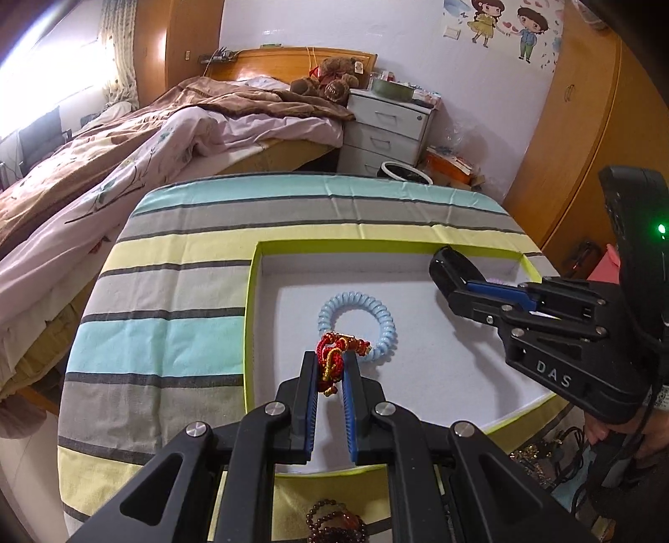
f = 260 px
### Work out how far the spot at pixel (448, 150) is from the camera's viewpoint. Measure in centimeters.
About 125.3 cm

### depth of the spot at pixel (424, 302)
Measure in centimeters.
About 20.2 cm

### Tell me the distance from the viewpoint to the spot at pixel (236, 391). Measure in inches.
About 5.3 in

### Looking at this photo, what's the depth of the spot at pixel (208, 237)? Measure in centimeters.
About 22.0 cm

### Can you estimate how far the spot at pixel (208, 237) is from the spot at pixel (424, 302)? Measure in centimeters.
About 20.3 cm

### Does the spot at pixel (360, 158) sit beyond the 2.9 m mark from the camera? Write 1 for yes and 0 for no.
0

